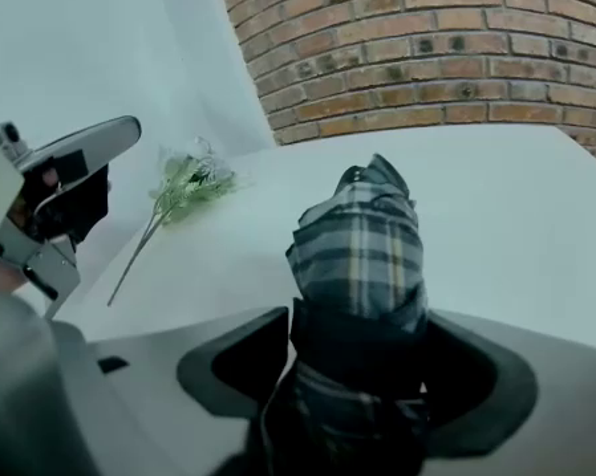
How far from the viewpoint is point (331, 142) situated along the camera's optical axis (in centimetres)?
35.3

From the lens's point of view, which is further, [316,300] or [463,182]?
[463,182]

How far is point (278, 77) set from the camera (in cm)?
49.8

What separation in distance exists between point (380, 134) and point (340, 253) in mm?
315

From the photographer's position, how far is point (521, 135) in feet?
0.527

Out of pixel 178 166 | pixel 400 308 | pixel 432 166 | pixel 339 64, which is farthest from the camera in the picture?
pixel 339 64

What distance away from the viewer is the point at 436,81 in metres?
0.322

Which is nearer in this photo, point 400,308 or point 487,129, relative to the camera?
point 400,308

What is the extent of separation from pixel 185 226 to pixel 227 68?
0.489 metres

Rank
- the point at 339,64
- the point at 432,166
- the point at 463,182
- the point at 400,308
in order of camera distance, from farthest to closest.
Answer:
the point at 339,64 → the point at 432,166 → the point at 463,182 → the point at 400,308

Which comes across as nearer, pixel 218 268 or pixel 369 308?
pixel 369 308

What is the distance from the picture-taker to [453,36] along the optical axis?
225 mm

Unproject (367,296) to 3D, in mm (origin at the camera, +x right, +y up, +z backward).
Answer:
(28, -25, -80)

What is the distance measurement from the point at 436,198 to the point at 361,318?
0.160 metres

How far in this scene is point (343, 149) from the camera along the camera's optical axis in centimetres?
31.4

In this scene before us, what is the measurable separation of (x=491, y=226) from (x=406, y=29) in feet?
1.644

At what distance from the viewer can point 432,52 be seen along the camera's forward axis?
27.8cm

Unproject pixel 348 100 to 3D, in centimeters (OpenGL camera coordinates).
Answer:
(12.4, 38.2, -46.3)

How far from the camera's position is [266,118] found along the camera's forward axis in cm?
62.0

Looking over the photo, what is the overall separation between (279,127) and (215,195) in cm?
41.3

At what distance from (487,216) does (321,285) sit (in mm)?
165

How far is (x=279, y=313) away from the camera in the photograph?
0.107 meters

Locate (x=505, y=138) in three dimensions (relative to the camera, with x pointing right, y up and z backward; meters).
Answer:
(0.301, 0.144, -0.173)
